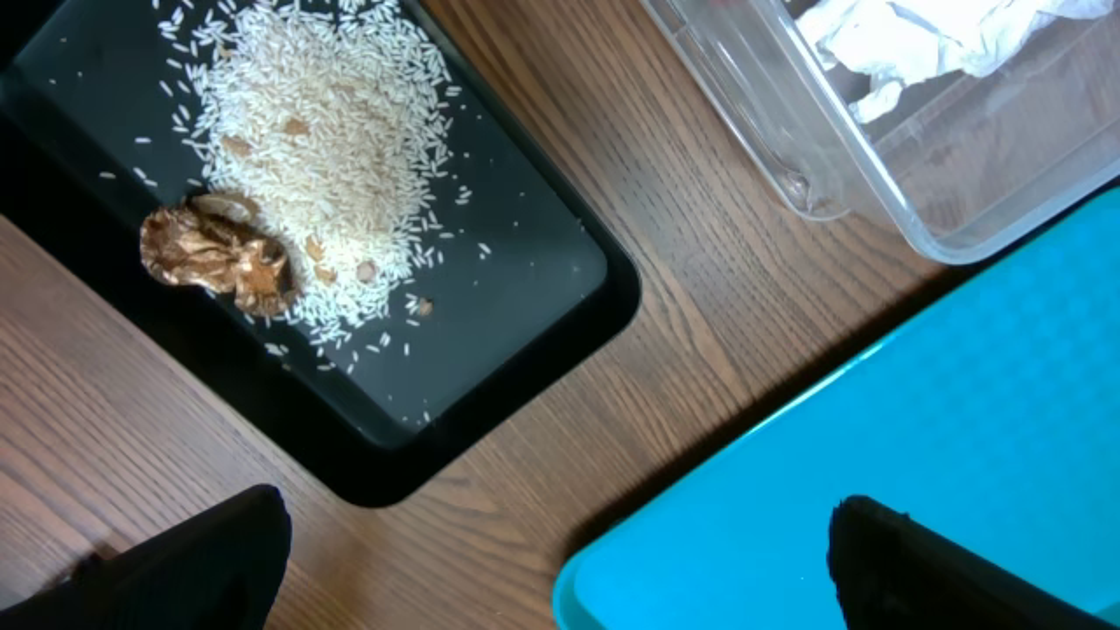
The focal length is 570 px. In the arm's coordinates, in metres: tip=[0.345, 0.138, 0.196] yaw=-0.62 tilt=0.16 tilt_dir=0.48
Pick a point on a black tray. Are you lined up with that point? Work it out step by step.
Black tray: pixel (534, 305)
Where the gripper would land: (533, 259)
Error right in the image ≈ 0.000 m
Error up in the image ≈ -0.024 m
Image right, in the arm's axes = (cos(yaw), sin(yaw)) = (cos(-0.62), sin(-0.62)) = (0.814, -0.581)
Image up, in the arm's axes = (-sin(yaw), cos(yaw)) = (0.581, 0.814)
Move = error right · image right + error up · image up = 0.000 · (0.814, -0.581) + (-0.024) · (0.581, 0.814) = (-0.014, -0.020) m
Goal = tip + move = (0.345, 0.138) + (-0.014, -0.020) = (0.331, 0.118) m
Distance to move = √((-0.014)² + (-0.020)²) = 0.024 m
Lined up (within 0.02 m)? 0.024 ≥ 0.02, so no
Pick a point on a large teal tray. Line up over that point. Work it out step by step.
Large teal tray: pixel (958, 427)
Where the gripper would land: (533, 259)
Error right in the image ≈ 0.250 m
Error up in the image ≈ -0.103 m
Image right, in the arm's axes = (cos(yaw), sin(yaw)) = (cos(-0.62), sin(-0.62)) = (0.814, -0.581)
Image up, in the arm's axes = (-sin(yaw), cos(yaw)) = (0.581, 0.814)
Move = error right · image right + error up · image up = 0.250 · (0.814, -0.581) + (-0.103) · (0.581, 0.814) = (0.144, -0.229) m
Goal = tip + move = (0.345, 0.138) + (0.144, -0.229) = (0.489, -0.091) m
Distance to move = √(0.144² + (-0.229)²) = 0.271 m
Lined up to begin with (within 0.02 m)? 0.271 ≥ 0.02, so no
